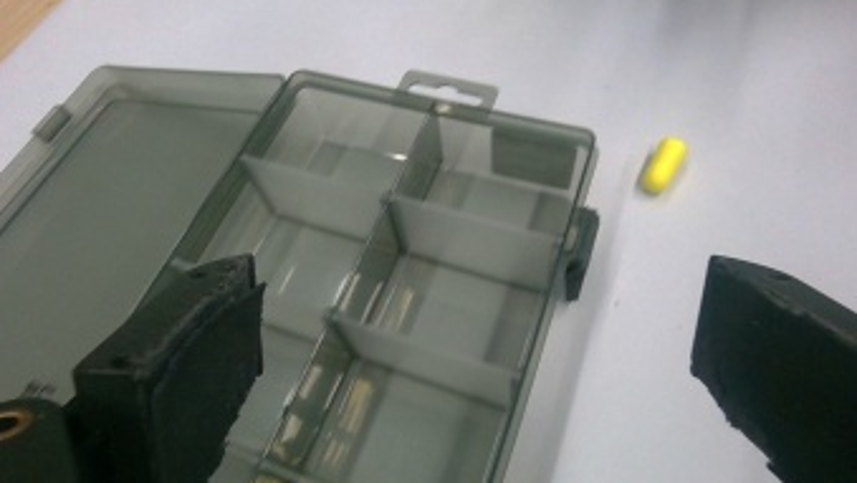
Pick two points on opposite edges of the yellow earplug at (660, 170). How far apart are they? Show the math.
Actual size ~ 2.7 cm
Edges: (649, 194), (677, 139)
Apparent size = sqrt((677 - 649)**2 + (194 - 139)**2) = 62 px
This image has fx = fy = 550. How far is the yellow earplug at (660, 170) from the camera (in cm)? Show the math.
Depth = focal length * actual size / apparent size = 550 * 2.7 / 62 = 24.0 cm
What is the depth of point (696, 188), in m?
0.238
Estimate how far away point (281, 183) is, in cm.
21.9
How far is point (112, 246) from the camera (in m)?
0.250
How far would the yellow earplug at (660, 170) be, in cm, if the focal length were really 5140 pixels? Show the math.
Depth = focal length * actual size / apparent size = 5140 * 2.7 / 62 = 223.8 cm
